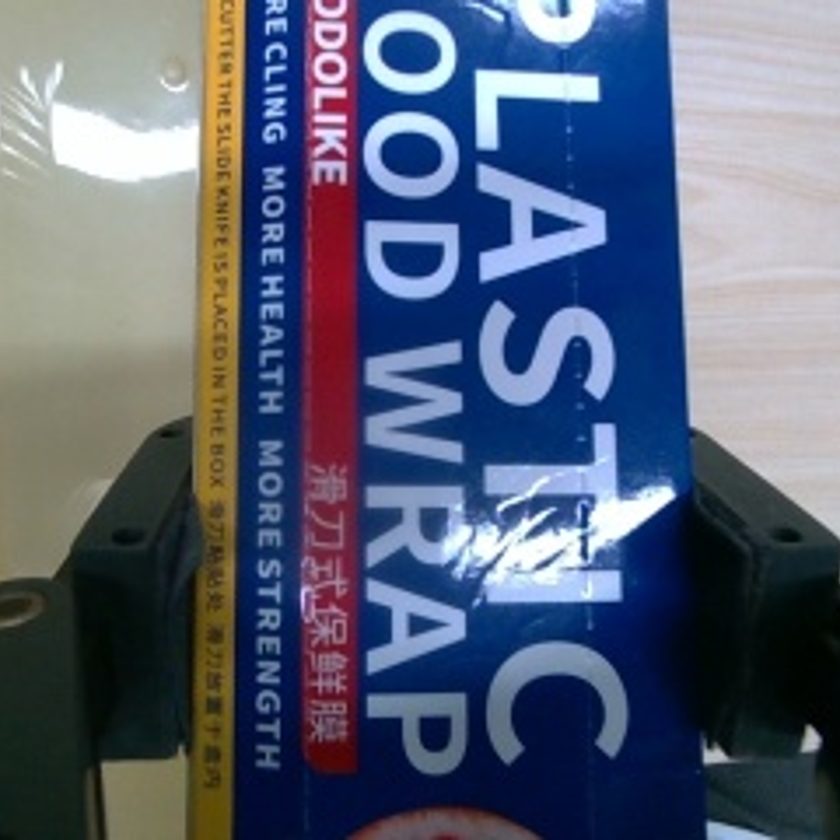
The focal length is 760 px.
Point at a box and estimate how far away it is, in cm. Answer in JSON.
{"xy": [442, 645], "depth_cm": 7.8}
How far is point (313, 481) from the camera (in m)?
0.08
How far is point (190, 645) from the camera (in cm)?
7.7
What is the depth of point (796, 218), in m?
0.31
